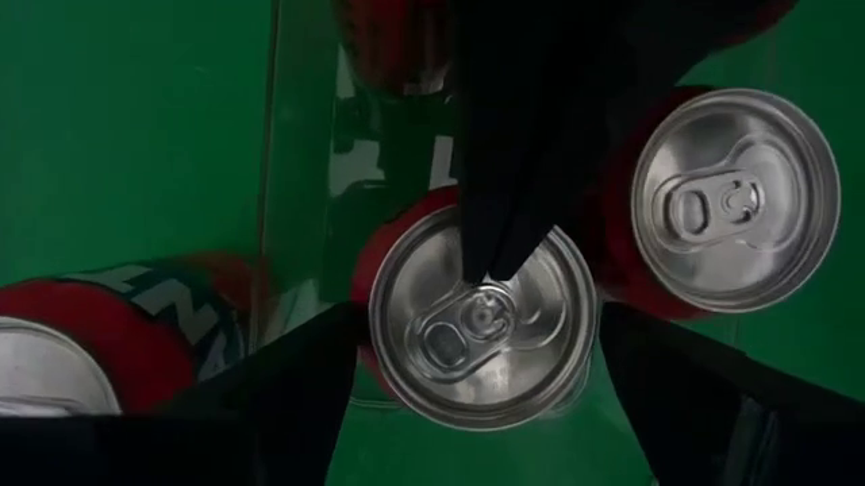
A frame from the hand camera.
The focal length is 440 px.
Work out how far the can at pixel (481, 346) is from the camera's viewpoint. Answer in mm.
98 millimetres
